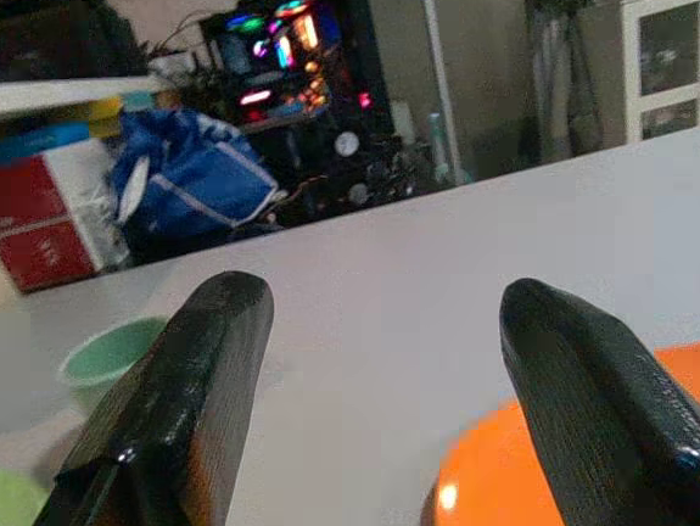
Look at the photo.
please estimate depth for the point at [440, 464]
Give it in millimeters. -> 263 mm.
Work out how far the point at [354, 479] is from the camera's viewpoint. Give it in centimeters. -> 26.9 cm.
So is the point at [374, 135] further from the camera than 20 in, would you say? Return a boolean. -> True
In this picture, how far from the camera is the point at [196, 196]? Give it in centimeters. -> 83.7 cm.
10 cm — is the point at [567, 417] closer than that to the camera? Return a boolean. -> True
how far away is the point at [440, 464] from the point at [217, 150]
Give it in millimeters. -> 737 mm.
